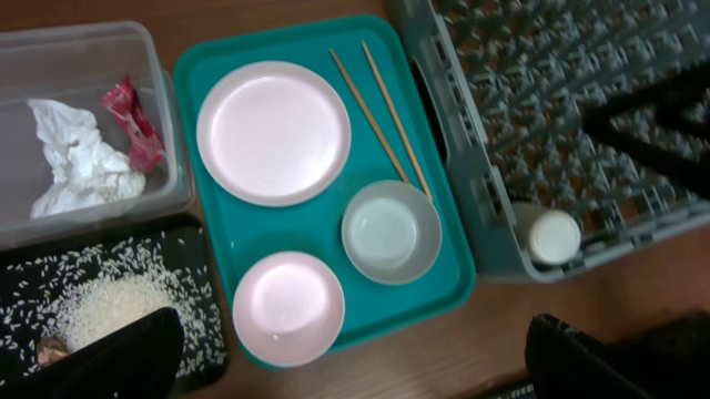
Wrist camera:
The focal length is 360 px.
In this image, is the large white plate at x=272, y=121 narrower than 40 cm?
yes
